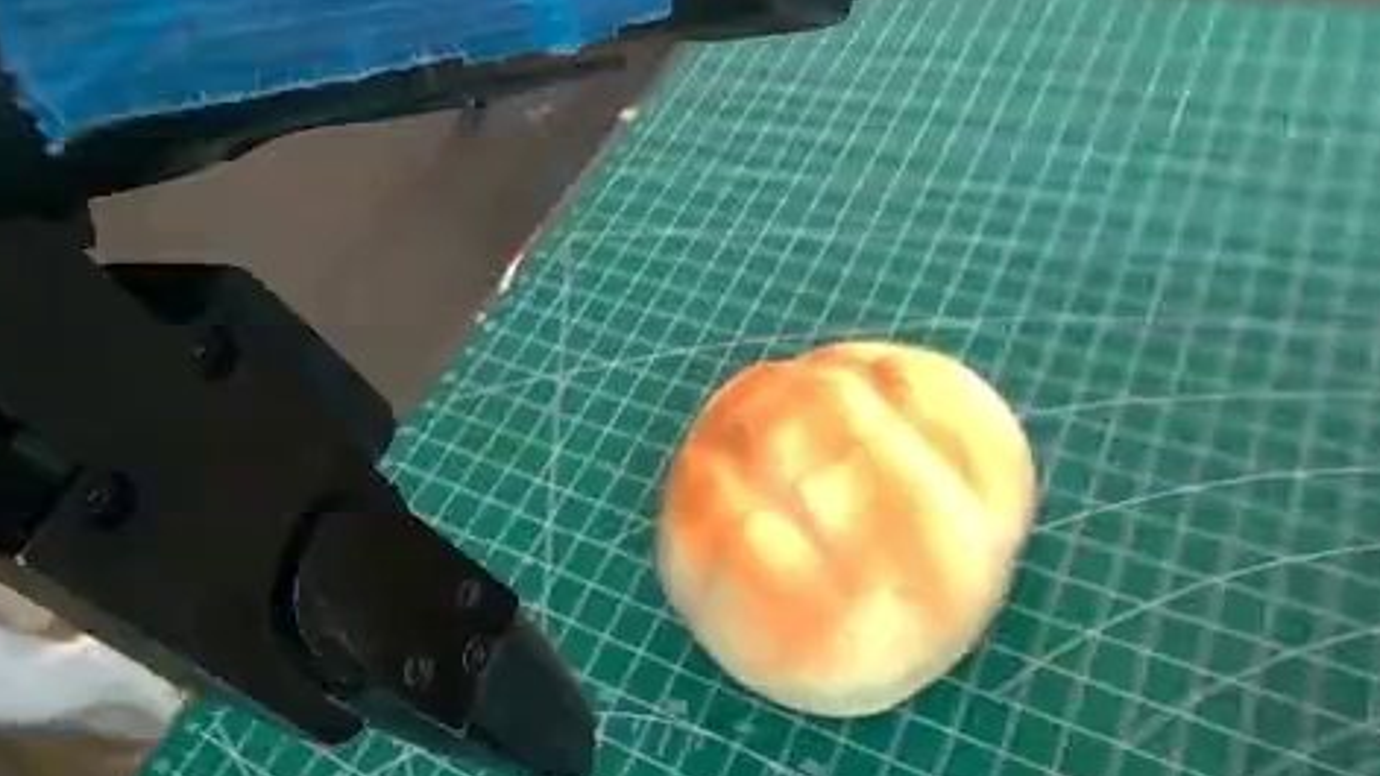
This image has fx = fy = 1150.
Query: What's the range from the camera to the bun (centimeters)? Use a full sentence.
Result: Along the camera's viewing axis, the bun is 21.0 centimetres out.
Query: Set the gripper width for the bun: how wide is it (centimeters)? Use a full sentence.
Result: A grasp on the bun requires a jaw opening of about 6.8 centimetres.
